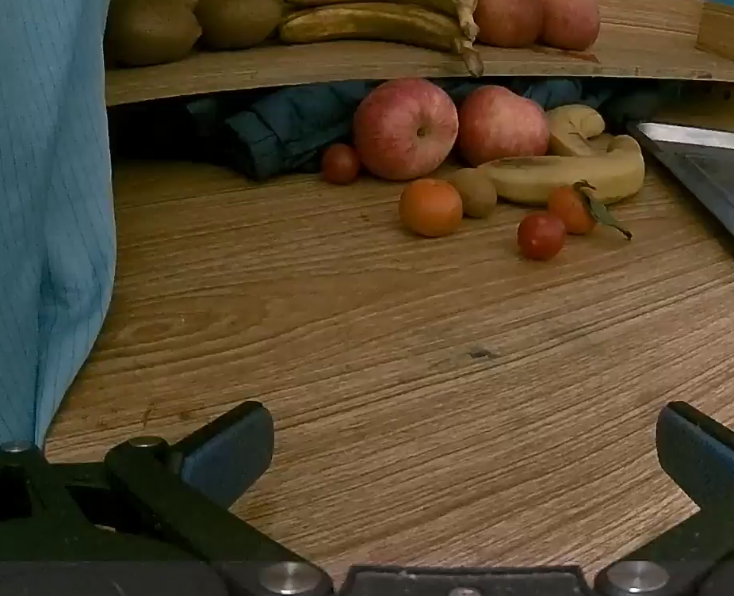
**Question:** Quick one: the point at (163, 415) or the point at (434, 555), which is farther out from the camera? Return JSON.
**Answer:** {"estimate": "point at (163, 415)"}

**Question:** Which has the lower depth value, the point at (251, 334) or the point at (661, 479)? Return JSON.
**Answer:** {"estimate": "point at (661, 479)"}

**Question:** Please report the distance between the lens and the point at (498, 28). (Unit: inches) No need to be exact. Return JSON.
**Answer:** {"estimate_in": 17}

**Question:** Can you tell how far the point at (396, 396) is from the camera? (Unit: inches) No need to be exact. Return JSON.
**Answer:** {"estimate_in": 8}

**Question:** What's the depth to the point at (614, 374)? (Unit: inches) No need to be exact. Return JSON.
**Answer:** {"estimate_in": 8}

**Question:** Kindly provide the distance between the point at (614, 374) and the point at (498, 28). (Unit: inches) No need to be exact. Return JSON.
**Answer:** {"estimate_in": 13}

